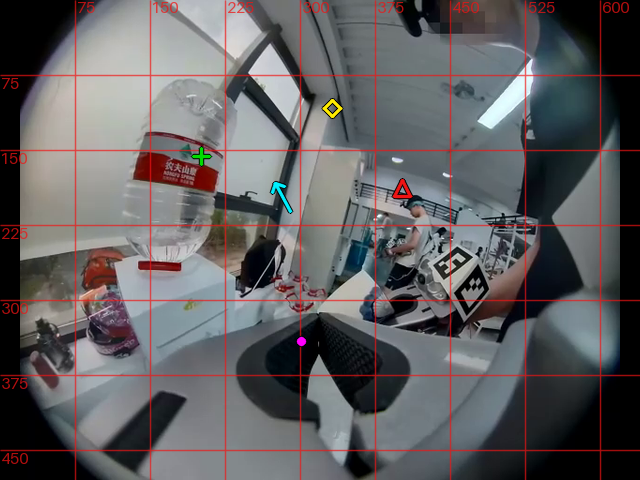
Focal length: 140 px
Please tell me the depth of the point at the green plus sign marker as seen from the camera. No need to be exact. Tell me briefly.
About 0.2 m from the camera.
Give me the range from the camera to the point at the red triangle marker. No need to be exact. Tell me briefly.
Close to 5.0 m.
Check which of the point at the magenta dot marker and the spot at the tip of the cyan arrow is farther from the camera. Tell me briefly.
It would be the spot at the tip of the cyan arrow.
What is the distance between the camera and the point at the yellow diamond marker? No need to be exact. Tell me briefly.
The depth is 1.3 m.
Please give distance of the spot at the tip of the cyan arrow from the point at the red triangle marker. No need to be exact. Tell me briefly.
Looks like 5.5 m.
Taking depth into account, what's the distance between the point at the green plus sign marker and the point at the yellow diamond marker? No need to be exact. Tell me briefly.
Around 1.8 m.
